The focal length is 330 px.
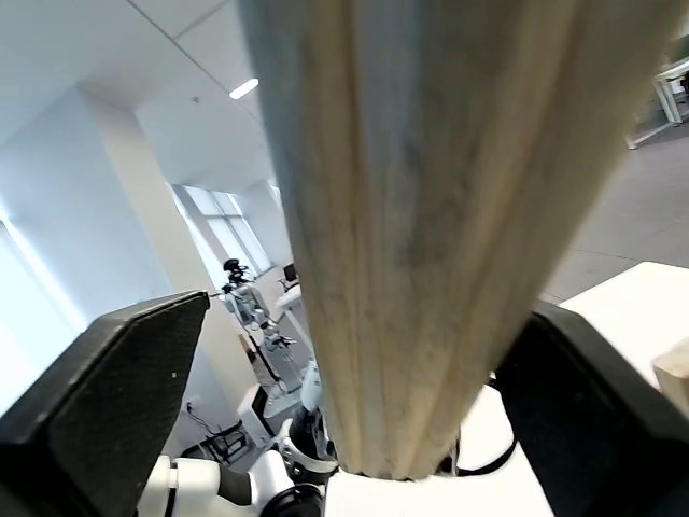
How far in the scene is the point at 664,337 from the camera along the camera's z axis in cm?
44.5

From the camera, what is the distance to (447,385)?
7.3cm

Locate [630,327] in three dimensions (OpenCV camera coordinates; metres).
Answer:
(0.438, 0.075, 0.495)

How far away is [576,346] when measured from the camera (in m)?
0.060

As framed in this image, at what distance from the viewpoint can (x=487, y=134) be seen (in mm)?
40

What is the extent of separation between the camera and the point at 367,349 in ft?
0.223

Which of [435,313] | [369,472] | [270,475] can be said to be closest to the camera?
[435,313]

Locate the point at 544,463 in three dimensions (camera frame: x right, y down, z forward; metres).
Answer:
(0.042, 0.039, 0.068)

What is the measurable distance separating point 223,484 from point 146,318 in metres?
0.349

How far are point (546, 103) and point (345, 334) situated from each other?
0.161ft

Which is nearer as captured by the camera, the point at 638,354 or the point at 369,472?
the point at 369,472

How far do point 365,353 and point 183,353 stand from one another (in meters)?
0.047

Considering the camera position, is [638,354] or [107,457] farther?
[638,354]

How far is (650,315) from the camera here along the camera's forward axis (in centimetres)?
49.4

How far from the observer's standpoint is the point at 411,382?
0.239 feet

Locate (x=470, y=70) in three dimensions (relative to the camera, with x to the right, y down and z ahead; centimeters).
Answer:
(1.5, -2.4, 3.8)

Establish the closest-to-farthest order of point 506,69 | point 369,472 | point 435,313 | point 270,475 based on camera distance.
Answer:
point 506,69, point 435,313, point 369,472, point 270,475

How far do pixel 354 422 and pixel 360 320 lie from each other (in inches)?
1.51

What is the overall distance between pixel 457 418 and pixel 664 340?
54.6 cm

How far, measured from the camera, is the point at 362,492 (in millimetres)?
480

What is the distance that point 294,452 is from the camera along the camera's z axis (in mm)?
376

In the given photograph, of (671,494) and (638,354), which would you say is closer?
(671,494)
